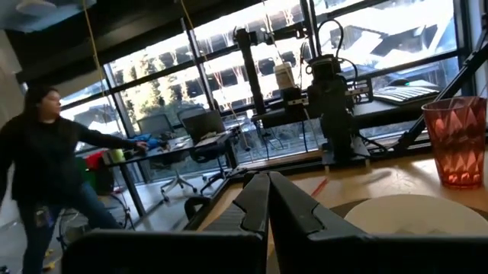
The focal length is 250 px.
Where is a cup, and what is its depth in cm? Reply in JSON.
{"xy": [454, 116], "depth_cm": 43.4}
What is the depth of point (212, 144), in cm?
256.6
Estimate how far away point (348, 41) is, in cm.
292.2
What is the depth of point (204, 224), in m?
0.617
